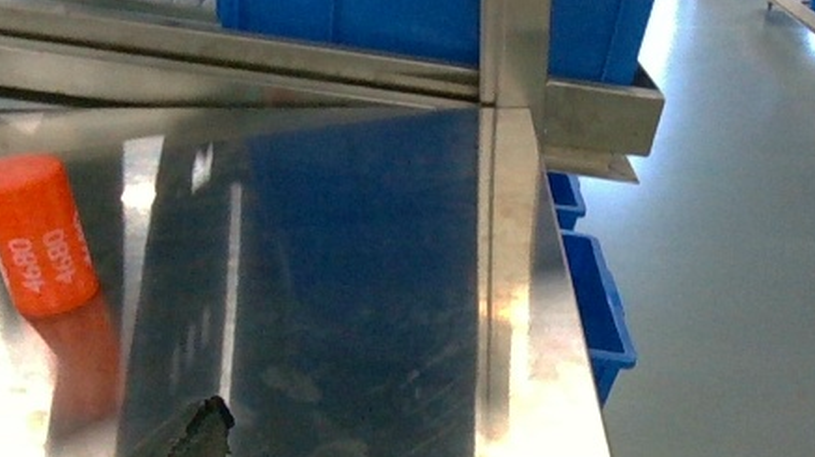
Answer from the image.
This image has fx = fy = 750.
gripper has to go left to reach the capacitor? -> yes
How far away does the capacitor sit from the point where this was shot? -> 408 millimetres
